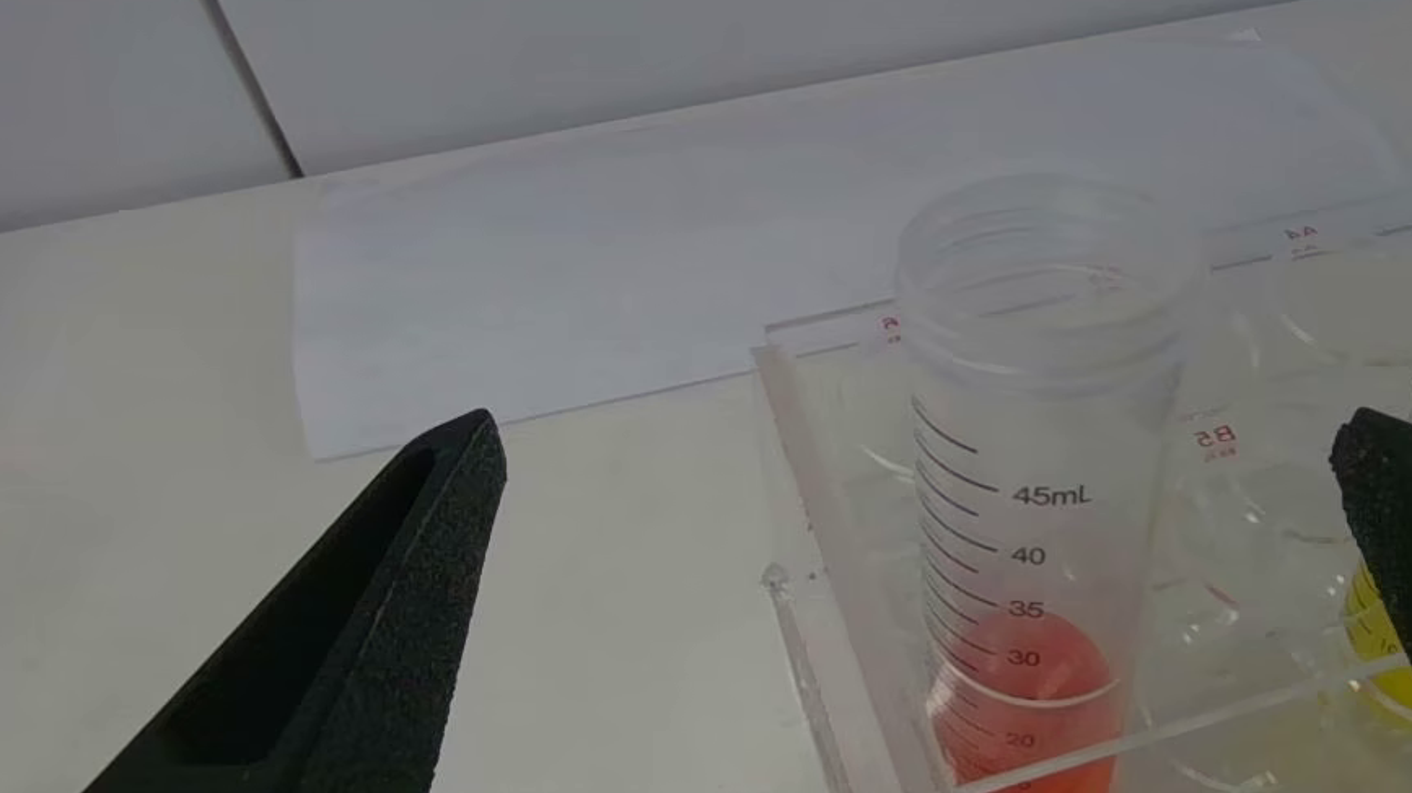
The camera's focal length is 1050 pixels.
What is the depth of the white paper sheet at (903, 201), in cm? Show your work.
Real size ≈ 30.8 cm
Edges: (296, 328), (1350, 108)
Size in the image = √((1350 - 296)² + (328 - 108)²) = 1077 px
Distance from the camera = focal length × real size / size in the image = 1050 × 30.8 / 1077 = 30.0 cm
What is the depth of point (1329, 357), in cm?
26.0
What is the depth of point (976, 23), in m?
0.34
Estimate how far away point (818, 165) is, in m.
0.31
